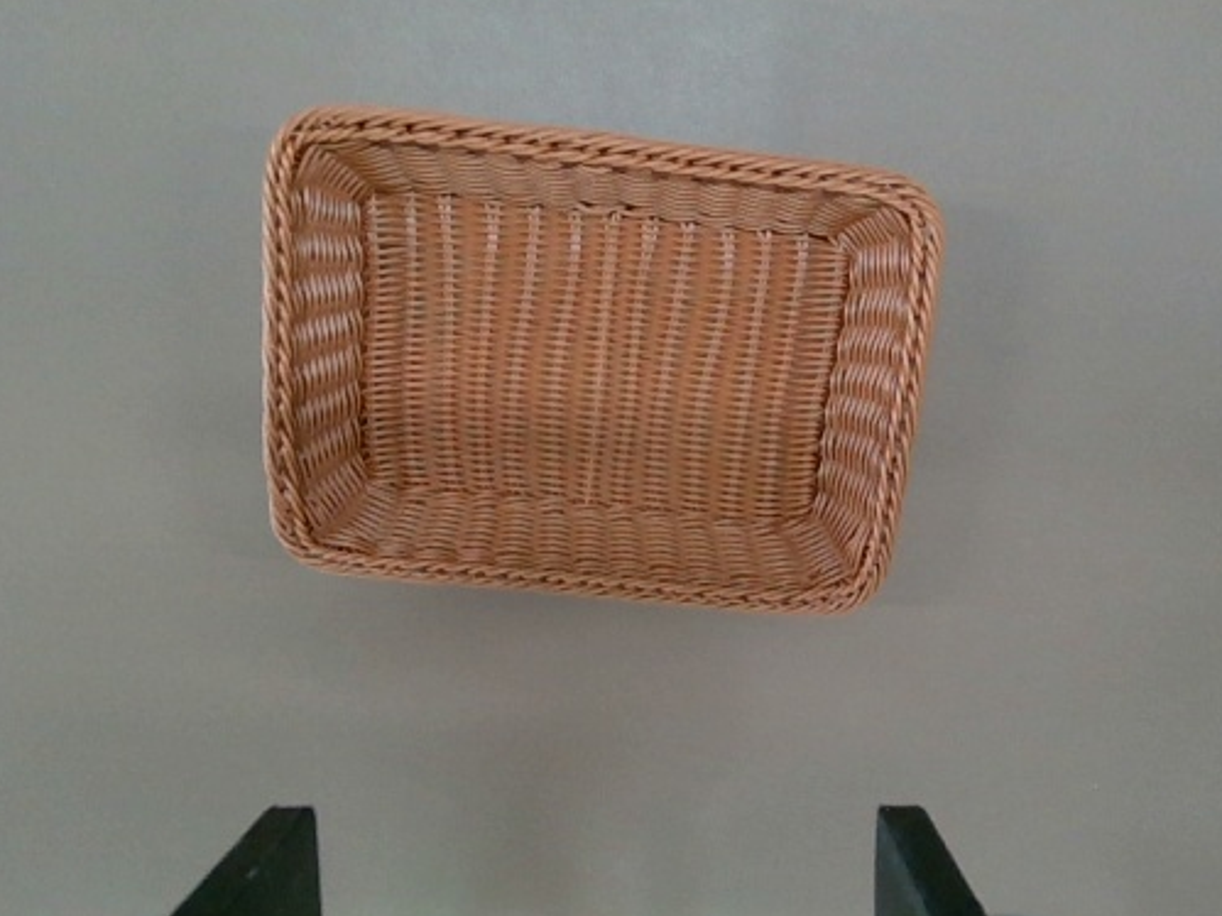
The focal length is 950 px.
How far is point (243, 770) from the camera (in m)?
0.622
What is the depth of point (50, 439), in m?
0.558
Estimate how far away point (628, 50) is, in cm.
51.6
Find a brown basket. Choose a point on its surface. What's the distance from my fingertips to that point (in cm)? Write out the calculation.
Where the fingertips would meet: pixel (599, 827), depth ≈ 16.4 cm
Brown basket: pixel (579, 361), depth ≈ 55.4 cm
Forward = object depth − fingertip depth = 55.4 − 16.4 = 39.0 cm
Right of the fingertips ≈ -3.6 cm
Down from the fingertips ≈ -12.5 cm
Total distance = √(forward² + right² + down²) = √(39.0² + (-3.6)² + (-12.5)²) = 41.1 cm
